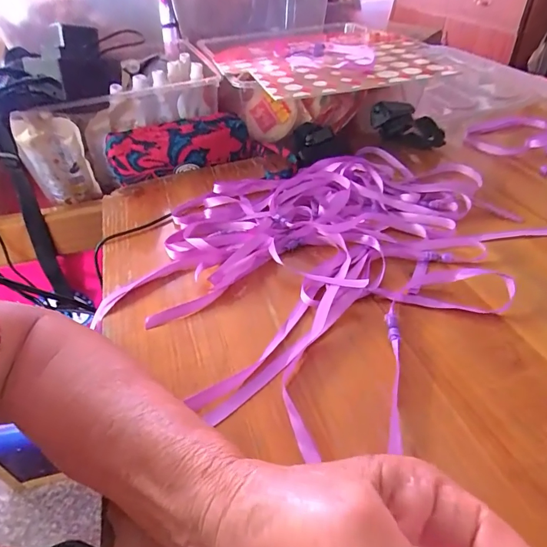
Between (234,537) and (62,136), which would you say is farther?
(62,136)

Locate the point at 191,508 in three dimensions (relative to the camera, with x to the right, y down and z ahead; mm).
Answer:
(-31, 90, 152)

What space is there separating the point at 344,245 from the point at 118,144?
31.1 centimetres

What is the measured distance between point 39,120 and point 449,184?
0.50 metres

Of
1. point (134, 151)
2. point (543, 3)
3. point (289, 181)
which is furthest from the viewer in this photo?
point (543, 3)

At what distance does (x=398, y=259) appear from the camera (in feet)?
1.21

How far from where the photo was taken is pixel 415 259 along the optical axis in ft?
1.21

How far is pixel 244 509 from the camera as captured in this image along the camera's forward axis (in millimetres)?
134

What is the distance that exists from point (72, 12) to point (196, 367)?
646mm

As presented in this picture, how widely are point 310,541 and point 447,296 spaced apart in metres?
0.26

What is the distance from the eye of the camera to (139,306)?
13.90 inches

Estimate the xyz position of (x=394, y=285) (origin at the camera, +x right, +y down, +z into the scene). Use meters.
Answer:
(0.103, 0.010, 0.343)

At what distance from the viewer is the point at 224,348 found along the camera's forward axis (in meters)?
0.31

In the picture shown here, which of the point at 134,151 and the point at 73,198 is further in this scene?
the point at 73,198

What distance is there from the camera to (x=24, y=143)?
0.52 metres

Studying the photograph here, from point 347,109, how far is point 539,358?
0.43 m

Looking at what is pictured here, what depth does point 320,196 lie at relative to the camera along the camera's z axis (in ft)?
1.43

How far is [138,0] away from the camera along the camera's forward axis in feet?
2.30

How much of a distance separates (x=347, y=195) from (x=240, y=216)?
0.12 metres

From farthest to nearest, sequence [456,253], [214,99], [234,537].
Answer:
[214,99]
[456,253]
[234,537]

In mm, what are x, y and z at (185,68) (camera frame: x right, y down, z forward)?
(-126, -293, 573)

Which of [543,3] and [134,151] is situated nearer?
[134,151]

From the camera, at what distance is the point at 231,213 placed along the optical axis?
429mm
